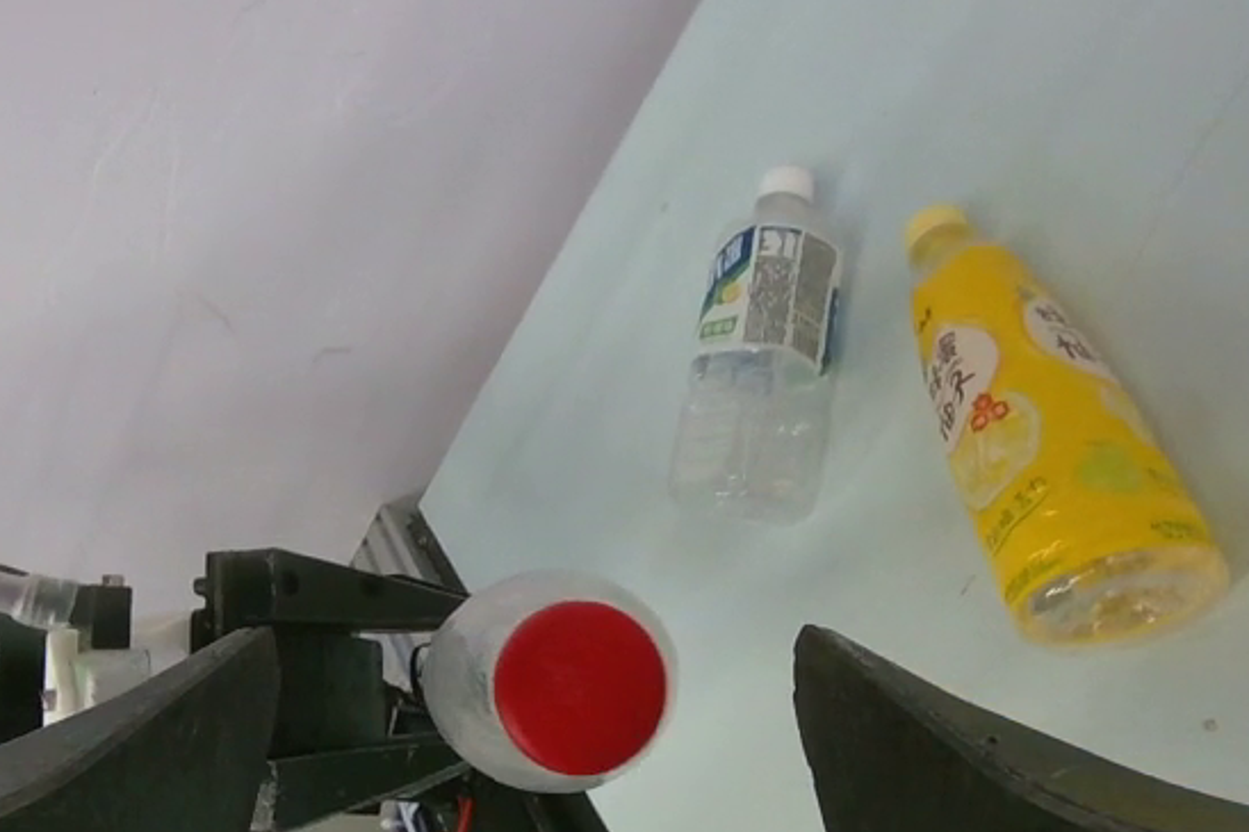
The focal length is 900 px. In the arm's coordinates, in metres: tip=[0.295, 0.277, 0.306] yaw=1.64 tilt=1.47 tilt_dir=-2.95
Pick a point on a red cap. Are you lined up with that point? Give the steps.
Red cap: pixel (580, 684)
Where the gripper would land if lowered straight down: (569, 655)
Gap right in the picture ≈ -0.001 m
Gap up in the picture ≈ -0.004 m
Picture right, in the arm's axes = (cos(yaw), sin(yaw)) = (cos(1.64), sin(1.64)) = (-0.069, 0.998)
Picture up, in the arm's axes = (-sin(yaw), cos(yaw)) = (-0.998, -0.069)
Move = gap right * picture right + gap up * picture up = -0.001 * (-0.069, 0.998) + (-0.004) * (-0.998, -0.069) = (0.004, -0.001) m
Target = tip + move = (0.295, 0.277) + (0.004, -0.001) = (0.299, 0.276) m
Distance to move = sqrt(0.004^2 + (-0.001)^2) = 0.004 m
Lined up (within 0.02 m)? 0.004 < 0.02, so yes
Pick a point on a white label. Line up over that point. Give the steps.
White label: pixel (965, 354)
Where the gripper would land if lowered straight down: (569, 655)
Gap right in the picture ≈ 0.007 m
Gap up in the picture ≈ 0.185 m
Picture right, in the arm's axes = (cos(yaw), sin(yaw)) = (cos(1.64), sin(1.64)) = (-0.069, 0.998)
Picture up, in the arm's axes = (-sin(yaw), cos(yaw)) = (-0.998, -0.069)
Move = gap right * picture right + gap up * picture up = 0.007 * (-0.069, 0.998) + 0.185 * (-0.998, -0.069) = (-0.185, -0.006) m
Target = tip + move = (0.295, 0.277) + (-0.185, -0.006) = (0.110, 0.271) m
Distance to move = sqrt((-0.185)^2 + (-0.006)^2) = 0.185 m
Lined up to begin with (within 0.02 m)? 0.185 >= 0.02, so no
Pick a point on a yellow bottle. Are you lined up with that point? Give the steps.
Yellow bottle: pixel (1095, 539)
Where the gripper would land if lowered straight down: (569, 655)
Gap right in the picture ≈ 0.030 m
Gap up in the picture ≈ 0.086 m
Picture right, in the arm's axes = (cos(yaw), sin(yaw)) = (cos(1.64), sin(1.64)) = (-0.069, 0.998)
Picture up, in the arm's axes = (-sin(yaw), cos(yaw)) = (-0.998, -0.069)
Move = gap right * picture right + gap up * picture up = 0.030 * (-0.069, 0.998) + 0.086 * (-0.998, -0.069) = (-0.088, 0.024) m
Target = tip + move = (0.295, 0.277) + (-0.088, 0.024) = (0.207, 0.301) m
Distance to move = sqrt((-0.088)^2 + 0.024^2) = 0.091 m
Lined up (within 0.02 m)? 0.091 >= 0.02, so no
